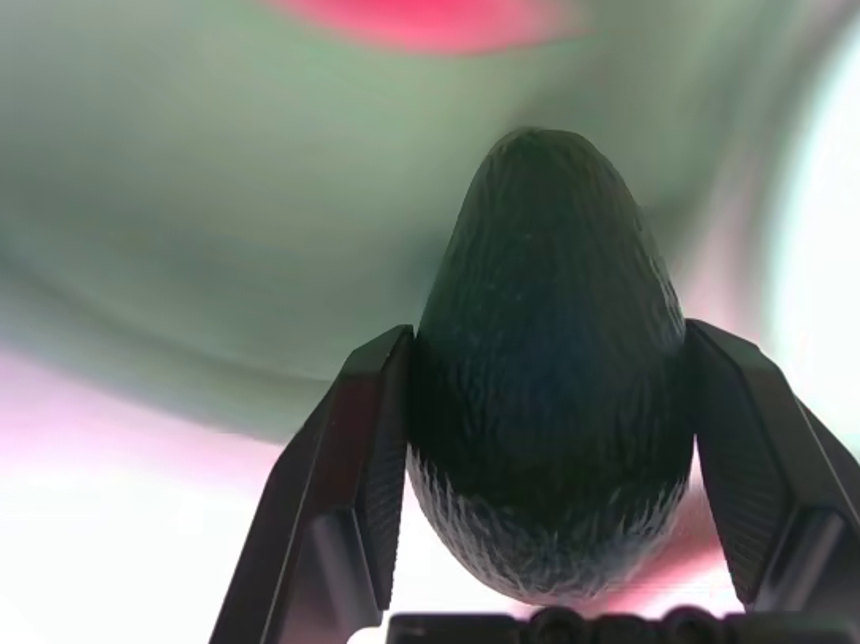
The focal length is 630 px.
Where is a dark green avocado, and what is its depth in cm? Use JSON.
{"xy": [550, 437], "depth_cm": 9.8}
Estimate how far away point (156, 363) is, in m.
0.150
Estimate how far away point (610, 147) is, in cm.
17.0
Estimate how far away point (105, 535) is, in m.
0.153
